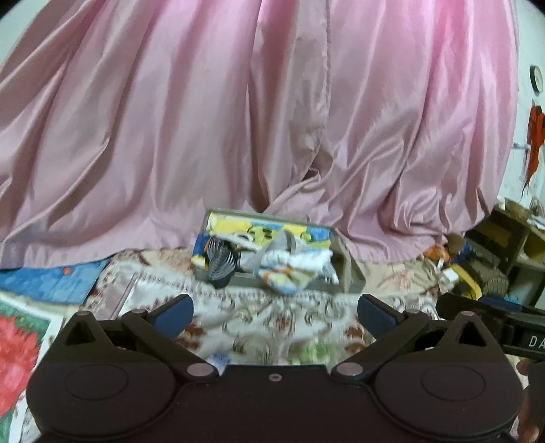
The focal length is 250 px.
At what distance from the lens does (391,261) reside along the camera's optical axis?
70.3 cm

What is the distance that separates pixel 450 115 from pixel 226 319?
0.842 meters

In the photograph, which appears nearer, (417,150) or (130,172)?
(130,172)

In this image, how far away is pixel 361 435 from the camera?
0.037 meters

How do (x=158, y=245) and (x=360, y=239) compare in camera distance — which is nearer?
(x=158, y=245)

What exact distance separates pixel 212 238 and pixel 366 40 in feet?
2.373

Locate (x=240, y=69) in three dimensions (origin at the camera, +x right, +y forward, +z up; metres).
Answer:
(-0.089, 0.543, 0.420)

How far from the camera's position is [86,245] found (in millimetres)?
415

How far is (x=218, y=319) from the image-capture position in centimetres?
36.7

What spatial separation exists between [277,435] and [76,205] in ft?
1.787

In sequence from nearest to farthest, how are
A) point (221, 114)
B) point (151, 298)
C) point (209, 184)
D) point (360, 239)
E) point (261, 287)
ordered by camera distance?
1. point (151, 298)
2. point (261, 287)
3. point (221, 114)
4. point (209, 184)
5. point (360, 239)

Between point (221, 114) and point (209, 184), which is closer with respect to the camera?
point (221, 114)

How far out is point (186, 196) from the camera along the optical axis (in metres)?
0.631

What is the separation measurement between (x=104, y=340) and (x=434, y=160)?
2.951 feet

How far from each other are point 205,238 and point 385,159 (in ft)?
1.887

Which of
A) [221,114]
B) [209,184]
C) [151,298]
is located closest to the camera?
[151,298]

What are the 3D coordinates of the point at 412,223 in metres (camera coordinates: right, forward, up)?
(0.463, 0.782, 0.039)

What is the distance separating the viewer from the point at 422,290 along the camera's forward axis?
62.3 centimetres

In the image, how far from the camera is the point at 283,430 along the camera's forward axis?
1.57 inches

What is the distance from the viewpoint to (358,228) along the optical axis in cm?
77.6

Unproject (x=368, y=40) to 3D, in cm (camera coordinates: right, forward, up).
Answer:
(28.3, 57.2, 59.6)

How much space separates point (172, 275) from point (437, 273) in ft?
2.473

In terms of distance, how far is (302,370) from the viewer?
0.197 ft
